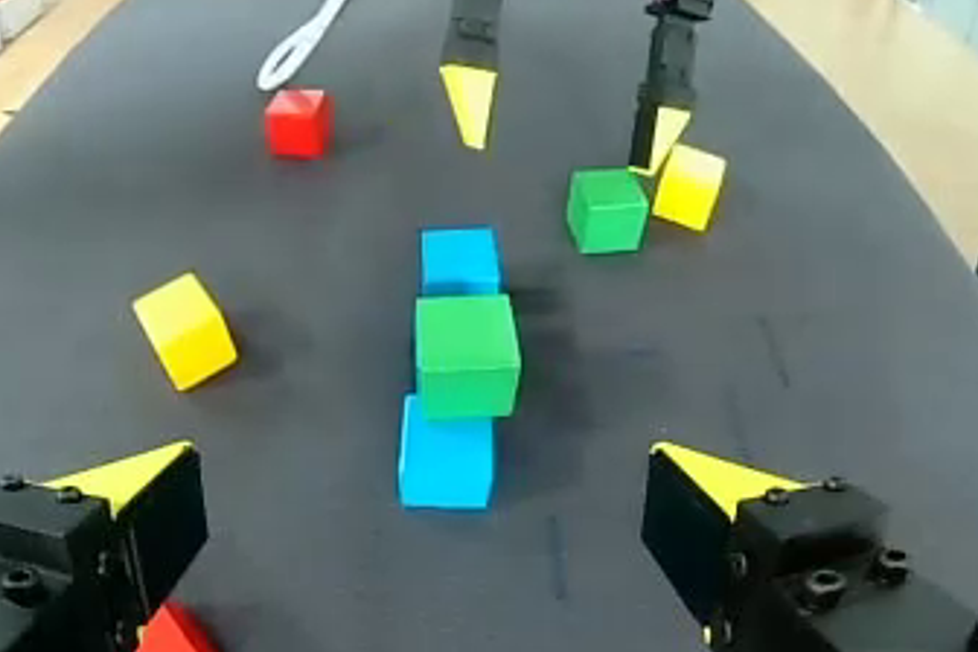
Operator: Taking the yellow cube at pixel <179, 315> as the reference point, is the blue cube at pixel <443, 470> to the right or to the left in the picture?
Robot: Right.
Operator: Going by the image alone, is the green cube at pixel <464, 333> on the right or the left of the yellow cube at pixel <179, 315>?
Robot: Right.
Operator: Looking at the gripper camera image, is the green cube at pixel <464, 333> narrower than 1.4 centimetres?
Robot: No.
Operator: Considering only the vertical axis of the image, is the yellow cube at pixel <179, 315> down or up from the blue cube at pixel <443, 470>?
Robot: Up.
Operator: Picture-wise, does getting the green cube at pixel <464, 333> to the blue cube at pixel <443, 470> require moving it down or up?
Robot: Down.
